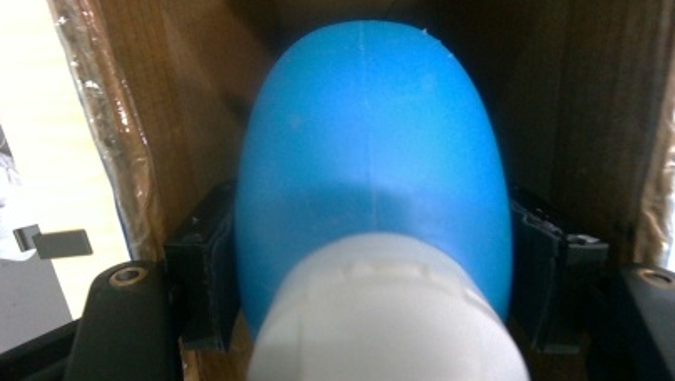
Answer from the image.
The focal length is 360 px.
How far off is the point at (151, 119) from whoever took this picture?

Around 7.4 centimeters.

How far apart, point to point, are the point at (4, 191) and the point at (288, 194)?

Around 124.9 centimeters.

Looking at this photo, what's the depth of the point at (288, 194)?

Around 7.4 centimeters.

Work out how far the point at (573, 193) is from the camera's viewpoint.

Around 7.2 centimeters.

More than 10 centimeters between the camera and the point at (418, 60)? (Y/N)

N.

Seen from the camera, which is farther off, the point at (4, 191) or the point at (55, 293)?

The point at (55, 293).

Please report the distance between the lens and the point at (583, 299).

Around 6.9 centimeters.

